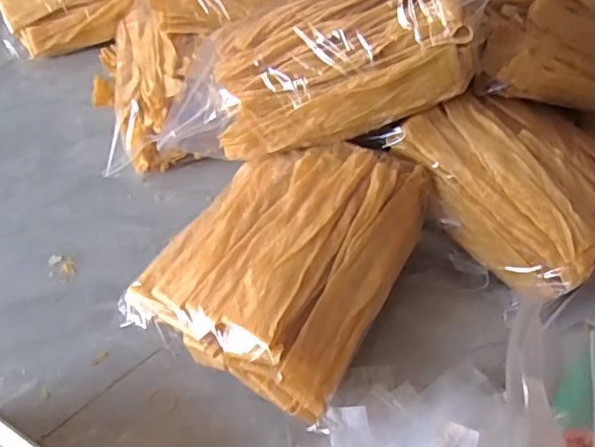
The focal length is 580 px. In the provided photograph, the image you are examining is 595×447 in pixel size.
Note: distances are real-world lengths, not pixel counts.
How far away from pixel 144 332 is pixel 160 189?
32.0 centimetres

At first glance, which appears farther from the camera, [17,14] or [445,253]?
[17,14]

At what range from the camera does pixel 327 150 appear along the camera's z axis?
89.0cm

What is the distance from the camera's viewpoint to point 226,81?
33.95 inches

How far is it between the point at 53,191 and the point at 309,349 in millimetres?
594

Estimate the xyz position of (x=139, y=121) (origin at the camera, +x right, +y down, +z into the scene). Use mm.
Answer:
(-274, -175, 1040)

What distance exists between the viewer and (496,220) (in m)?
0.87

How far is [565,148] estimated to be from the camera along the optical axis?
2.935ft

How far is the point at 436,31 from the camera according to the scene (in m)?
0.76

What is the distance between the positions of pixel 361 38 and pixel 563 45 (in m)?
0.31

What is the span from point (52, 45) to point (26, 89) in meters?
0.11

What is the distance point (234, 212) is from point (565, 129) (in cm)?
55.6

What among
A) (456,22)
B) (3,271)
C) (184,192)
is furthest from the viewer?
(184,192)

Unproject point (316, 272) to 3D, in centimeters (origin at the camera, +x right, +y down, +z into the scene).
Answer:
(2.6, 6.6, 77.6)

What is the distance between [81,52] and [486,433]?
111.6 cm

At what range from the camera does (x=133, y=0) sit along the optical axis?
4.173 ft

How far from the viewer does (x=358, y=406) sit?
0.82 meters

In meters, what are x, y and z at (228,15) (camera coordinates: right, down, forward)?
(-0.126, -0.379, 1.096)

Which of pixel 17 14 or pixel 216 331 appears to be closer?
pixel 216 331

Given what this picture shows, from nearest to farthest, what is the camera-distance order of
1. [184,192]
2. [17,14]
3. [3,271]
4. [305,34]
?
[305,34] < [3,271] < [184,192] < [17,14]

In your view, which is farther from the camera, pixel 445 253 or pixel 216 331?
pixel 445 253

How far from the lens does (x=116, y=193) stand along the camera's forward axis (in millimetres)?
1064

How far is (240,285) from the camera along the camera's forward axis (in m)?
0.77
